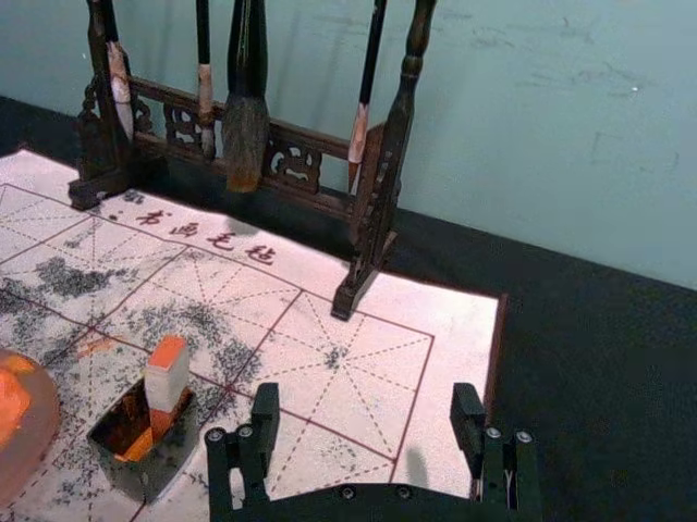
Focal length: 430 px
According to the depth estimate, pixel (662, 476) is 231 mm from the camera.
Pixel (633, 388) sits 277 mm from the camera.
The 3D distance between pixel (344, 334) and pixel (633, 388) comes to 192 mm.
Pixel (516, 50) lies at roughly 343 mm from the camera.
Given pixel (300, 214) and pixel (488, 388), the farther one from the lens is pixel (300, 214).
